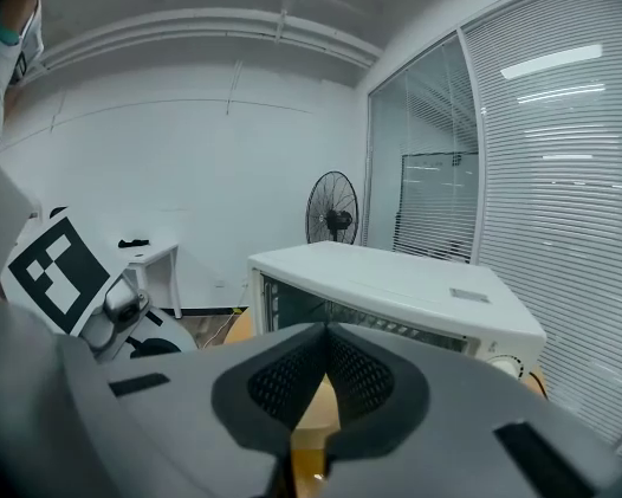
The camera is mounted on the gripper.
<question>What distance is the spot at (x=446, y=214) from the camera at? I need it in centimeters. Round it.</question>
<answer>85 centimeters</answer>
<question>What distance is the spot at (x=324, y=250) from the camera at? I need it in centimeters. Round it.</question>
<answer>41 centimeters</answer>
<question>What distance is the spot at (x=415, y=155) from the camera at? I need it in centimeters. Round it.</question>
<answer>101 centimeters</answer>
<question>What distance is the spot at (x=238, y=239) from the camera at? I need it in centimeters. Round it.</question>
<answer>170 centimeters</answer>
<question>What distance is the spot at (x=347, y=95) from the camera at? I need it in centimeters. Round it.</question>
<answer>158 centimeters</answer>
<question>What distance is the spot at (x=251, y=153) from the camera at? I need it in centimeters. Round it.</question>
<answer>154 centimeters</answer>
